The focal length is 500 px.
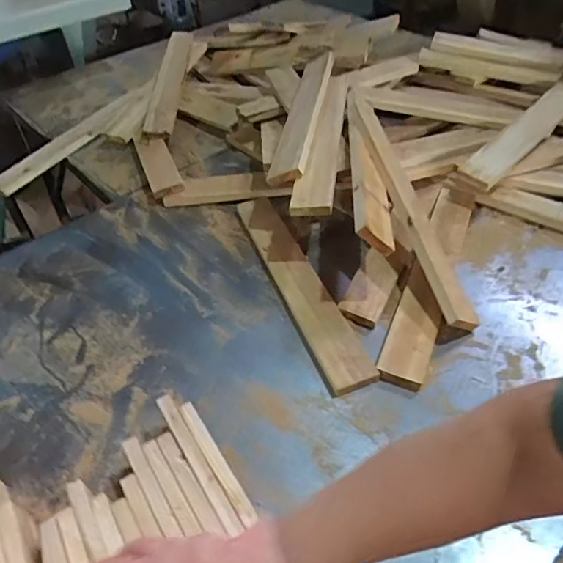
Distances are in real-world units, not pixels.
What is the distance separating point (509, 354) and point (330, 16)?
2142mm

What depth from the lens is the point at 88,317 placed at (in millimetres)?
888

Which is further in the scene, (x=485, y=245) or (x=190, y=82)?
(x=190, y=82)

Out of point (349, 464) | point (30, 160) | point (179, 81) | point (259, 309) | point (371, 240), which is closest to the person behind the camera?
point (349, 464)

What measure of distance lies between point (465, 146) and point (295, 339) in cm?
63.9

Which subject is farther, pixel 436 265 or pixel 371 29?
pixel 371 29

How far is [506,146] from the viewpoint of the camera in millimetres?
1129

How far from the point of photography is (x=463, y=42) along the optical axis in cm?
142.7

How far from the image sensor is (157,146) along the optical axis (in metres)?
1.268

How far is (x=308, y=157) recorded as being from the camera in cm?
105.1

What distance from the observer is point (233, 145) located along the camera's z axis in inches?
51.63

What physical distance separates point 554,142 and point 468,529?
3.571 feet

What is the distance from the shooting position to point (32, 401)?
2.524 ft

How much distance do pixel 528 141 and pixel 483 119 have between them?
12.0 centimetres

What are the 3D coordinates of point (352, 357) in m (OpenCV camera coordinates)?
(0.110, 0.118, 0.770)

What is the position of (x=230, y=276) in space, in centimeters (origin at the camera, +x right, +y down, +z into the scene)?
(-9.8, -0.9, 95.7)

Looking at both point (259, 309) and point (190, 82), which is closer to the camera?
point (259, 309)

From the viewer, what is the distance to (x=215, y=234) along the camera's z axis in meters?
1.057

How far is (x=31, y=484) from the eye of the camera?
672mm

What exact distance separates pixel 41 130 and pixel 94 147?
0.289 meters

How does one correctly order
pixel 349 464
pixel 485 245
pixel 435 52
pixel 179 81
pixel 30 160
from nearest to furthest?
pixel 349 464 → pixel 485 245 → pixel 30 160 → pixel 435 52 → pixel 179 81

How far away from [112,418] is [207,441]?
196 mm

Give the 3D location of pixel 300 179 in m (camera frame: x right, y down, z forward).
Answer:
(0.035, -0.186, 0.902)
